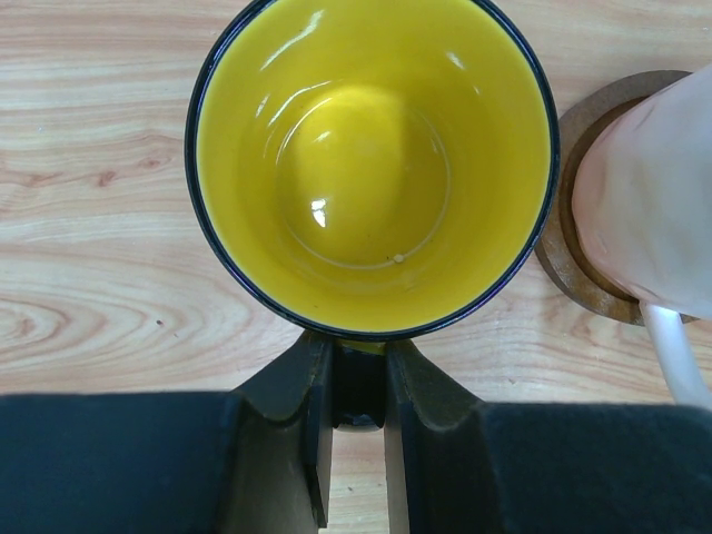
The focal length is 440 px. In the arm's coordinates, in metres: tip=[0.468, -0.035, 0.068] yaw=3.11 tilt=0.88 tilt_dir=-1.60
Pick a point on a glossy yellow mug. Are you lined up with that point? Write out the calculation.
Glossy yellow mug: pixel (373, 167)
Spot straight below the gripper: (360, 324)
Error right in the picture ≈ 0.002 m
Error up in the picture ≈ 0.052 m
Picture right, in the arm's axes = (cos(yaw), sin(yaw)) = (cos(3.11), sin(3.11)) = (-1.000, 0.032)
Picture up, in the arm's axes = (-sin(yaw), cos(yaw)) = (-0.032, -1.000)
Move = error right × picture right + error up × picture up = 0.002 × (-1.000, 0.032) + 0.052 × (-0.032, -1.000) = (-0.004, -0.052) m
Goal = tip + move = (0.468, -0.035) + (-0.004, -0.052) = (0.464, -0.087) m
Distance to move = √((-0.004)² + (-0.052)²) = 0.052 m
Lined up (within 0.02 m)? 0.052 ≥ 0.02, so no
